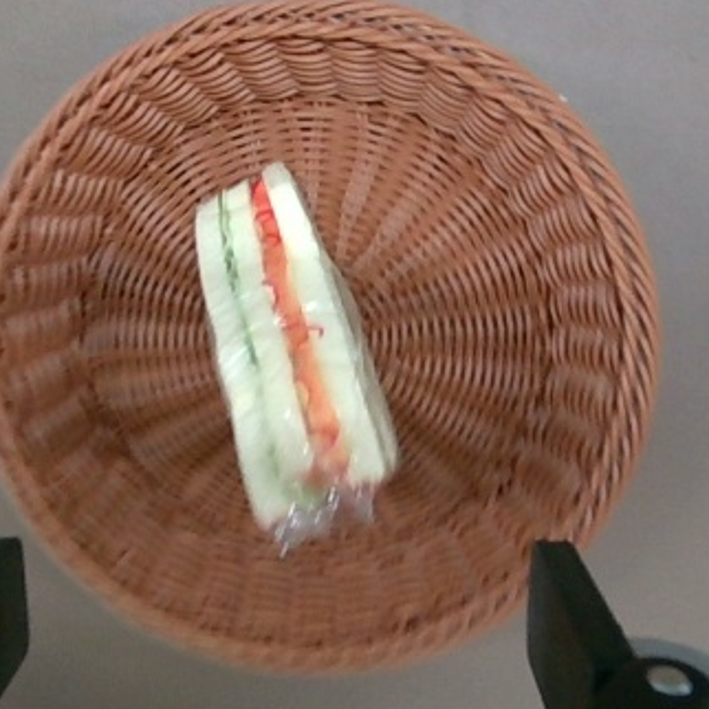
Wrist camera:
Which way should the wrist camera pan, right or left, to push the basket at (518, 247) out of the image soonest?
left
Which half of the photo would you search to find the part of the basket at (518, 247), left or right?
right
